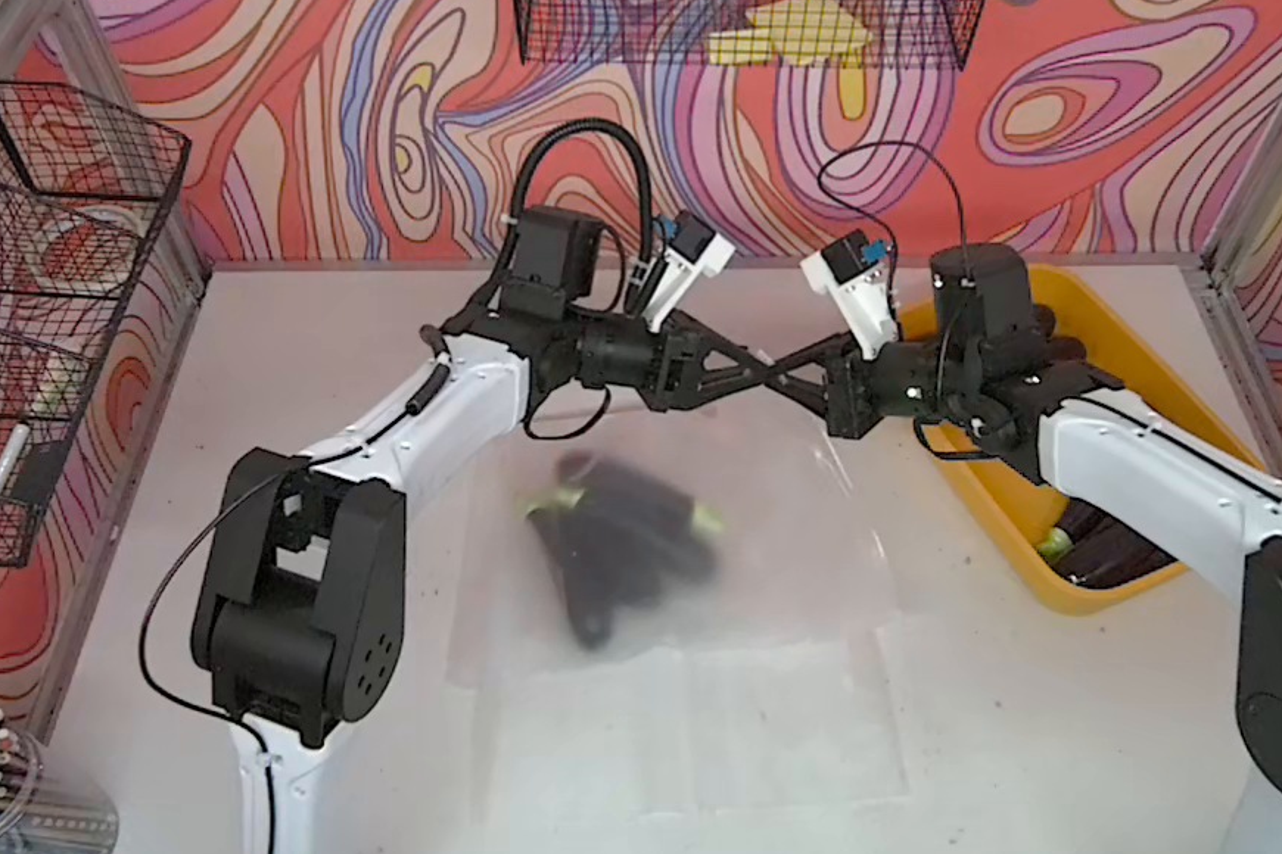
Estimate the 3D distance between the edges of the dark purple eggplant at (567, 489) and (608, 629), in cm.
12.7
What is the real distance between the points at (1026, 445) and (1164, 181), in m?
0.659
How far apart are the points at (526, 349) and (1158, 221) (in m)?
0.861
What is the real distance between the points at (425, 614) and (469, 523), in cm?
9.7
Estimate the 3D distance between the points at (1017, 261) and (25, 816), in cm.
76.2
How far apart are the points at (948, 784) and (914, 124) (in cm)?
65.1
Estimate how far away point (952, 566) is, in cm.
98.8
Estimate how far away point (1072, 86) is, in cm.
109.8
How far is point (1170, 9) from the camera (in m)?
1.035
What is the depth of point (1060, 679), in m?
0.915
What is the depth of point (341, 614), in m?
0.537
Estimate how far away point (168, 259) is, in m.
1.214
